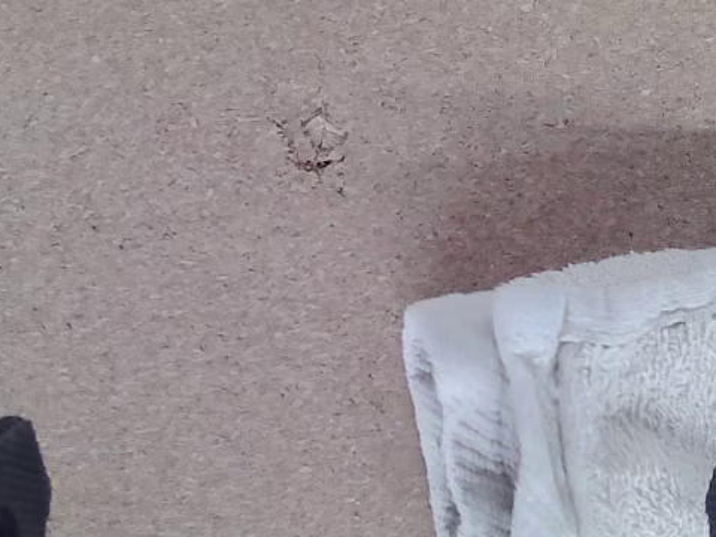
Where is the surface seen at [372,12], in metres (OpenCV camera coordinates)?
(0.003, -0.053, 0.165)

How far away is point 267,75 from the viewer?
163 mm

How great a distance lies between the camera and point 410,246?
0.561ft

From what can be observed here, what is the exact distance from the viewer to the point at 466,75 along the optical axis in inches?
6.62

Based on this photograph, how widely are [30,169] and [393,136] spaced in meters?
0.078

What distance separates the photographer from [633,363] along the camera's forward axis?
141 mm

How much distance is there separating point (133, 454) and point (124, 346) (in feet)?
0.079

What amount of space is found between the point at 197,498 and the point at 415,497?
0.048m

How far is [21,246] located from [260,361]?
0.058m

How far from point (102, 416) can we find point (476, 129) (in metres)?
0.101

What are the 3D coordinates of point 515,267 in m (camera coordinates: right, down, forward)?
(0.034, 0.000, 0.174)

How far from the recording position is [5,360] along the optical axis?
165 mm

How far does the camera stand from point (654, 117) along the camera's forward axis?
0.173 m

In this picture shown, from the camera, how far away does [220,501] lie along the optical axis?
173 millimetres

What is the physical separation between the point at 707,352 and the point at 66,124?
13.7cm

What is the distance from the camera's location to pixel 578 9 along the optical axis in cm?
16.9

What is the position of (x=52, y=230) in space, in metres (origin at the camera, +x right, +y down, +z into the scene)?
(-0.065, -0.008, 0.163)

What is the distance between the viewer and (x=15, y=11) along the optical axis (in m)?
0.157
